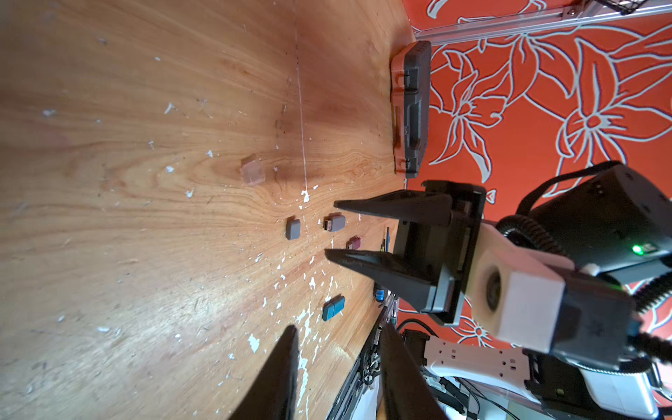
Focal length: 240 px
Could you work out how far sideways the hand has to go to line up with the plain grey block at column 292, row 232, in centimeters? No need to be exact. left: 5
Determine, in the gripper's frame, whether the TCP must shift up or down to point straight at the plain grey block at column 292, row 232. down
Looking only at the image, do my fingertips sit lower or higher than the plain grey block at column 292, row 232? lower
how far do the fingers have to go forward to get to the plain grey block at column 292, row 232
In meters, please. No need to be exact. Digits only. 0.13
